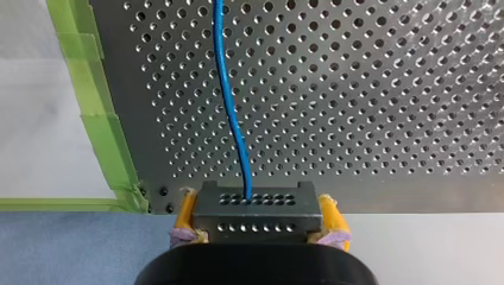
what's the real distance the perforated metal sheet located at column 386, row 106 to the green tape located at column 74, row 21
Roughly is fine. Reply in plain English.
About 32 cm.

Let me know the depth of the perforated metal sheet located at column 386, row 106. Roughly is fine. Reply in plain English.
It's 37 cm away.

